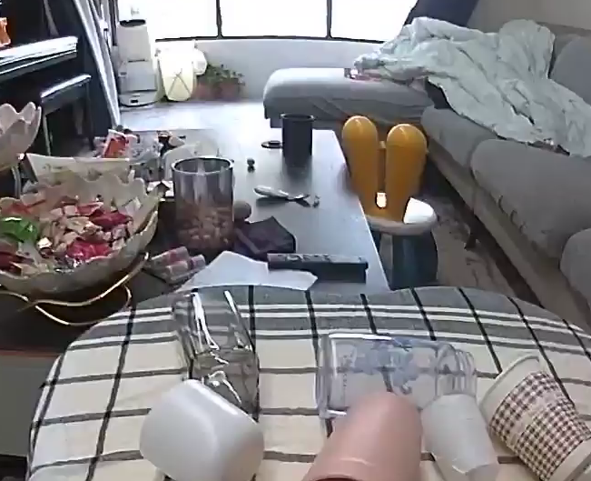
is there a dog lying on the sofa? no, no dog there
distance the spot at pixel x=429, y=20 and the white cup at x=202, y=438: Best guess: 2.97 m.
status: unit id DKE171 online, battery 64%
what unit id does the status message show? the unit id is DKE171.
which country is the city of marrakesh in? marrakesh is in morocco.
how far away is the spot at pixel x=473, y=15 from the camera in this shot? Depth: 3.18 m.
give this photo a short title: cups on a plaid cloth in a living room
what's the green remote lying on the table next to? the remote is actually black, and it's lying by a white sheet of paper.
